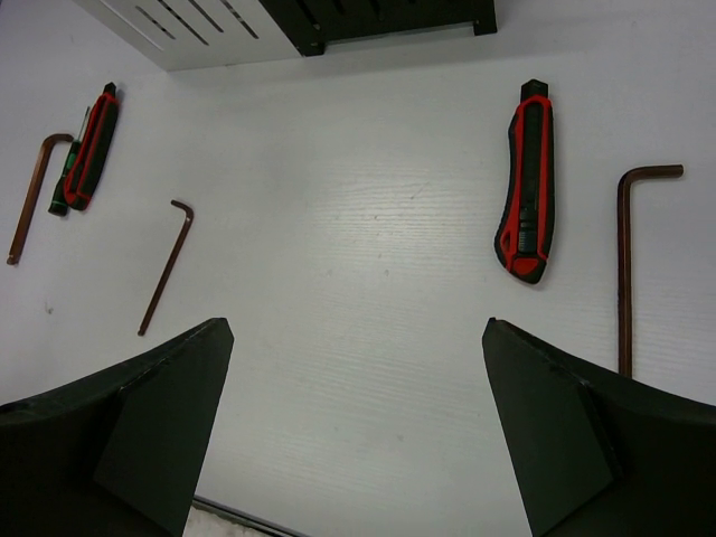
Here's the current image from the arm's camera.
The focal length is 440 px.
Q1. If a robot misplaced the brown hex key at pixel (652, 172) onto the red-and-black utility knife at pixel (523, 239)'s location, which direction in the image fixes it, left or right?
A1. Right.

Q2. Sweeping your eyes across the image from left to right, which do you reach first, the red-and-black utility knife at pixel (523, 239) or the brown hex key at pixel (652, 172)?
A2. The red-and-black utility knife.

